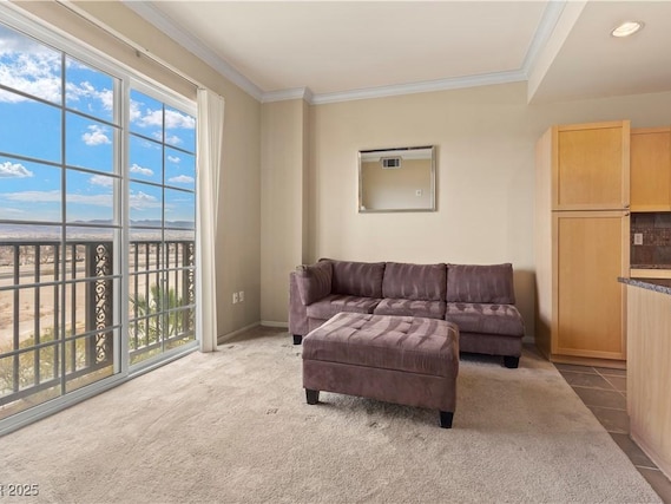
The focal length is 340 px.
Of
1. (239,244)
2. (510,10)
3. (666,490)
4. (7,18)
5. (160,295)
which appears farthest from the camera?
(239,244)

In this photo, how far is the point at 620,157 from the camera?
2.74 meters

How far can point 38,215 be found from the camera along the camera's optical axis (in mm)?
2172

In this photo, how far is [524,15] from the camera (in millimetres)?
2589

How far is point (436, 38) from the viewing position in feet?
9.58

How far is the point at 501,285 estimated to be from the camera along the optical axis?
10.7 feet

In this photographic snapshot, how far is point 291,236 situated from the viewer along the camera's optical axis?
4142 mm

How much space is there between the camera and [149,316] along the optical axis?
9.85ft

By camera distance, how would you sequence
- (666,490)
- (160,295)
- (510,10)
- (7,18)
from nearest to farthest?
(666,490), (7,18), (510,10), (160,295)

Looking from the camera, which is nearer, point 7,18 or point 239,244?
point 7,18

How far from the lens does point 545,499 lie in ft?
4.44

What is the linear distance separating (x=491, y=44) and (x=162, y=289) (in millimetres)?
3699

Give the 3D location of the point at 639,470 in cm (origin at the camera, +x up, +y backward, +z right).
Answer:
(-101, -151, 141)

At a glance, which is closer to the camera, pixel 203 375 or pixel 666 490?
pixel 666 490

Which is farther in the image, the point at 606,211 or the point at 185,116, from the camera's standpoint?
the point at 185,116

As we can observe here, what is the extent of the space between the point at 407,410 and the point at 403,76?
3.29 meters

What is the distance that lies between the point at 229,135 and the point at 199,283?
1609 mm

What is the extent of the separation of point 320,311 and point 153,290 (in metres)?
1.49

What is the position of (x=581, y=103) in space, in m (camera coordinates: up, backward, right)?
(1.50, -3.33, 2.49)

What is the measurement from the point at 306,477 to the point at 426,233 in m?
2.86

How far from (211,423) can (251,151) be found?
3022 mm

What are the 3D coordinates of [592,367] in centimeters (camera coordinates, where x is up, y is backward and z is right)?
(-99, -281, 220)

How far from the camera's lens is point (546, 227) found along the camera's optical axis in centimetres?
301
